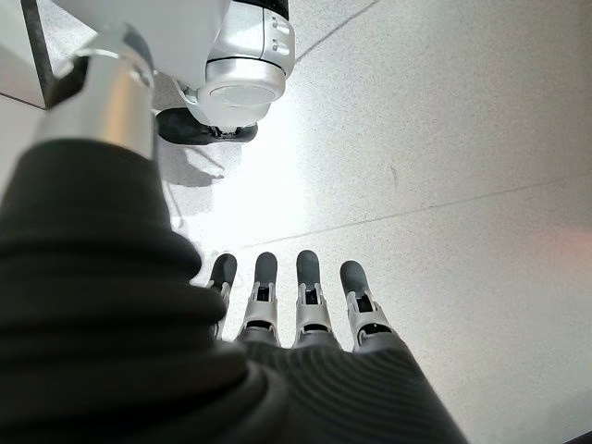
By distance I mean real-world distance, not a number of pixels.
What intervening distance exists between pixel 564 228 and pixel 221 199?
70.9 cm

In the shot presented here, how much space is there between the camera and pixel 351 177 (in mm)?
504

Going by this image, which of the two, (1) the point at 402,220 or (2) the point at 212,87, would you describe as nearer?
(2) the point at 212,87

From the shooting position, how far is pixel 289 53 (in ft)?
0.694

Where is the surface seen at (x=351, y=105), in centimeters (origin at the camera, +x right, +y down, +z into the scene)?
(13.7, -20.9, 48.3)

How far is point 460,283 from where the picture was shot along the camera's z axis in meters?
0.565

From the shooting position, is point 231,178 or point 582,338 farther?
point 582,338

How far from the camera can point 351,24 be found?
45.9 centimetres

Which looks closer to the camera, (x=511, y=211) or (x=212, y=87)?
(x=212, y=87)

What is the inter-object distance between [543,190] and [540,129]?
0.121m

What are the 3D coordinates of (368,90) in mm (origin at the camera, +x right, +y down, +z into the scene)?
(167, -235, 481)

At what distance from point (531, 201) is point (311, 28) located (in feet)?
1.770

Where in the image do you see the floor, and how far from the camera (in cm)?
[462,138], 51.0 cm

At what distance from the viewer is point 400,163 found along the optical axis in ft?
1.668

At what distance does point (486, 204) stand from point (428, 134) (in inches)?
7.34

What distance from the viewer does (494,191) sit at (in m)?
0.535

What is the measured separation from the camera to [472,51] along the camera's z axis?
0.480m

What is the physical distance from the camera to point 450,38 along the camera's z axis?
474mm
